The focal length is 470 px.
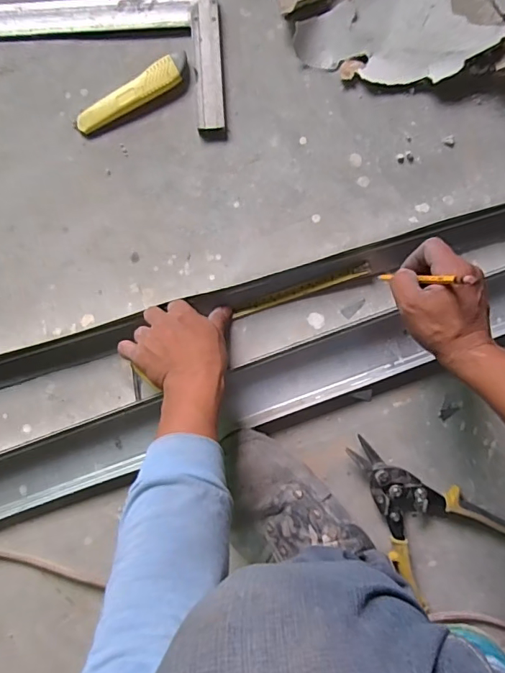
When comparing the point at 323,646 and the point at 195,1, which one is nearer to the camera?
the point at 323,646

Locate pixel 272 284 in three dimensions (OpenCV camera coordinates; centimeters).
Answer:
(2.5, -6.5, 59.1)

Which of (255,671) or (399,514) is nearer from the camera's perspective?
(255,671)

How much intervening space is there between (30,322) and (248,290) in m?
0.274

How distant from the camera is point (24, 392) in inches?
23.52

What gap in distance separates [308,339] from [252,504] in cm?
20.7

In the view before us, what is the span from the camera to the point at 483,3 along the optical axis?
1.743ft

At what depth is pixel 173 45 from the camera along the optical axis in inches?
22.55

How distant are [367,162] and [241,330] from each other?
0.853ft

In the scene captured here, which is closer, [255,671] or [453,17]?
[255,671]

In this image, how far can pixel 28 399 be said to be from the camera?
0.596 metres

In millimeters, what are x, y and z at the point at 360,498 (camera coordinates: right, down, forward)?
(136, 206, 600)

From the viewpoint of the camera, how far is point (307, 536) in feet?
1.676

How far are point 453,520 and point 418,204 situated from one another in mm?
397

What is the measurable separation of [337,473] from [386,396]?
116mm

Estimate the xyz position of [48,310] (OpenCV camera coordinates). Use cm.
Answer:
(-25.5, -3.2, 59.0)

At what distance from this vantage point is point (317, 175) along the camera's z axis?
0.582 metres

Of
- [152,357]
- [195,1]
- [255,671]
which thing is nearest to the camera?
[255,671]

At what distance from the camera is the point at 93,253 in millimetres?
589

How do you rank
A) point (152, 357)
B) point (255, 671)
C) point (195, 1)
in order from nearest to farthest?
point (255, 671)
point (152, 357)
point (195, 1)

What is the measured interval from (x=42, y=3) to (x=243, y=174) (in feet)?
1.058

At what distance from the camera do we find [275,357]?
1.960 feet

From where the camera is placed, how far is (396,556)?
1.905ft
